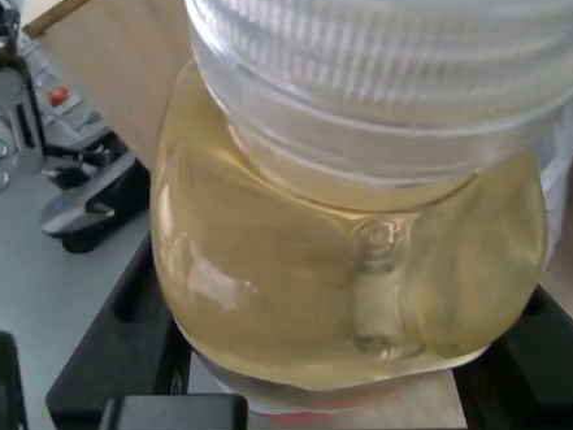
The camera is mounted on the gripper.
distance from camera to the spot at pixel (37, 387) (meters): 1.4
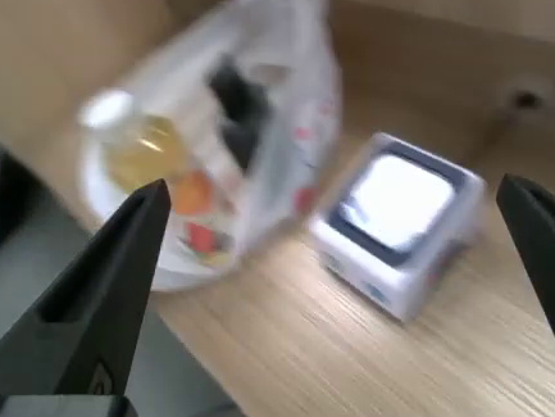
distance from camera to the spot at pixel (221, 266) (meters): 0.4
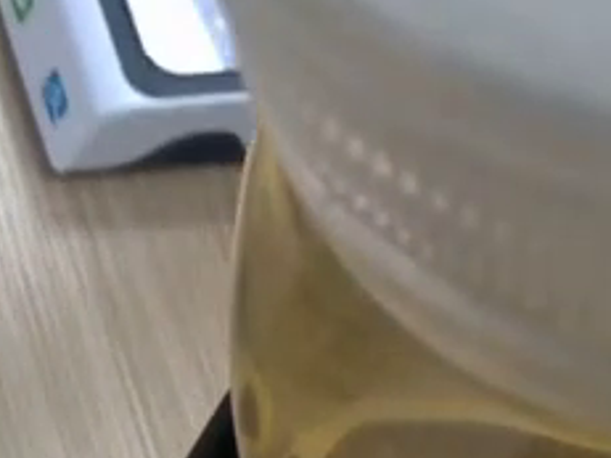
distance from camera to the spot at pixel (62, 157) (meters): 0.4
